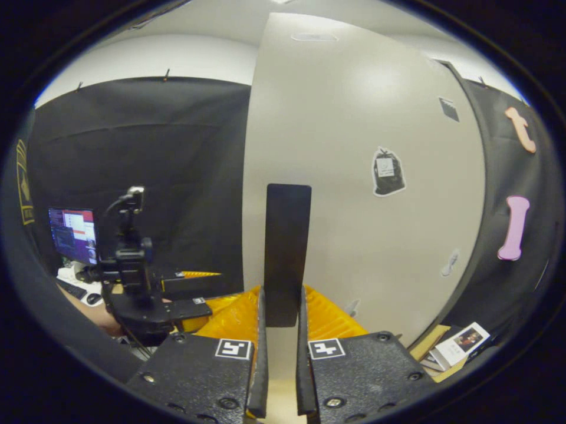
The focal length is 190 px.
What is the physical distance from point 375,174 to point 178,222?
0.537 metres

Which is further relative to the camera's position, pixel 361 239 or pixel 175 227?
pixel 175 227

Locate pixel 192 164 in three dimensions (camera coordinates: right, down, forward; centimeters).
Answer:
(-26.9, -16.4, 50.1)

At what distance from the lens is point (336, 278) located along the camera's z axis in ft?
0.526

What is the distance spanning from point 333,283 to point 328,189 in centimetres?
9.9

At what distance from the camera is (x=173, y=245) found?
1.653 feet

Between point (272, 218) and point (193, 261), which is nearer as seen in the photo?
point (272, 218)

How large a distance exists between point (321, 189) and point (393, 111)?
13.4 centimetres

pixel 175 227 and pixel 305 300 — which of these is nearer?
pixel 305 300

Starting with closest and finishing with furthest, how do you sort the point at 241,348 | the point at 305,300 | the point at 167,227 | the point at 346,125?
the point at 241,348, the point at 305,300, the point at 346,125, the point at 167,227

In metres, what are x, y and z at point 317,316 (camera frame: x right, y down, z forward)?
(0.020, 0.067, 0.090)

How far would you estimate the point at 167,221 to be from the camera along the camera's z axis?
49.6 cm

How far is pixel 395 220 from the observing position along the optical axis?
0.155 metres

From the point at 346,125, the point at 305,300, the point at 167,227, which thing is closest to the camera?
the point at 305,300

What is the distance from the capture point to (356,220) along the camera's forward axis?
0.521 feet

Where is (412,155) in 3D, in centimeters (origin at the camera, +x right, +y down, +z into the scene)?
(13.3, -6.7, 15.2)

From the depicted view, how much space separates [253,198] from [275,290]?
87 millimetres

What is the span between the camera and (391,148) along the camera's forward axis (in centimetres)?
15.3

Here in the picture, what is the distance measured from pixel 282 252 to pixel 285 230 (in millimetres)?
16

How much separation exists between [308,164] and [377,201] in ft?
0.240

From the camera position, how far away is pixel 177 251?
508mm

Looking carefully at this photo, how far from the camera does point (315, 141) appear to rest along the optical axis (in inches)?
6.32

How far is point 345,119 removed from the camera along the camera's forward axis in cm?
15.7
